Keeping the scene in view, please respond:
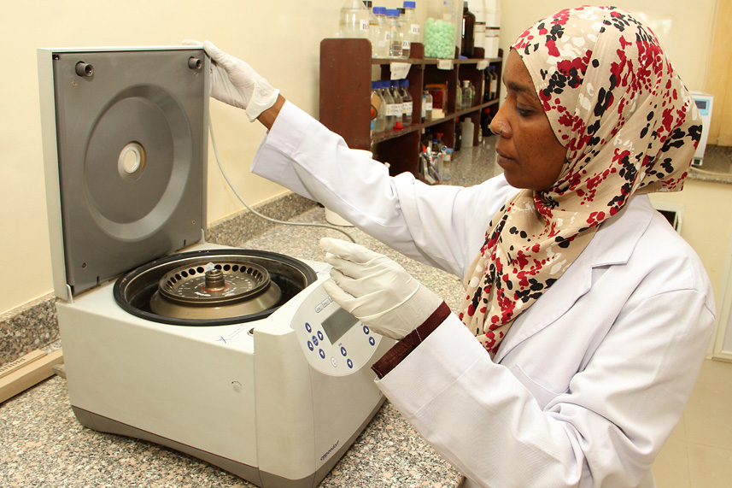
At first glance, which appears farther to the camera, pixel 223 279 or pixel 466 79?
pixel 466 79

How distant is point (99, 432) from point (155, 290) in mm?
257

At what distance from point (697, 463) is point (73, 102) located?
2.43 m

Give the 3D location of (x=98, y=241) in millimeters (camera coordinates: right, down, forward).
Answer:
(-431, -4, 888)

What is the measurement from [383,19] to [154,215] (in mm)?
1464

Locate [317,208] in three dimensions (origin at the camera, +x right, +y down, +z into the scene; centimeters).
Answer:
(-18, -13, 208)

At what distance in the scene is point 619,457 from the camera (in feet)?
2.26

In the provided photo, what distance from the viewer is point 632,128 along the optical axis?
2.58 ft

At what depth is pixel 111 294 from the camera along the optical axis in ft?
2.85

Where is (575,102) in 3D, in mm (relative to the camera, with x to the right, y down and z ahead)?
(293, -197, 770)

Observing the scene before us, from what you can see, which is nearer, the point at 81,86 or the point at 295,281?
the point at 81,86

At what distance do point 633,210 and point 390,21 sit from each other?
164cm

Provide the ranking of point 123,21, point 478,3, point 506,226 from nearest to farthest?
point 506,226 < point 123,21 < point 478,3

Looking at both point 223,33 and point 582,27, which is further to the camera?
point 223,33

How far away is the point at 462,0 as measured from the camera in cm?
293

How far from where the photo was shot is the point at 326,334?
0.74 metres

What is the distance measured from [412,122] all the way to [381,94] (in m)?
0.28

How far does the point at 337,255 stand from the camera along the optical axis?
75cm

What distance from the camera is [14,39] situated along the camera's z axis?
3.23ft

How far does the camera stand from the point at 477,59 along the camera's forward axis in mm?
3162

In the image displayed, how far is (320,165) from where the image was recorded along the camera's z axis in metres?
1.19

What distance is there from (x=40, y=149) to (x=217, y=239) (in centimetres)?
55

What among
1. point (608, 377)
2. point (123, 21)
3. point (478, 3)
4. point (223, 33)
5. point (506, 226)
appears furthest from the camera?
point (478, 3)
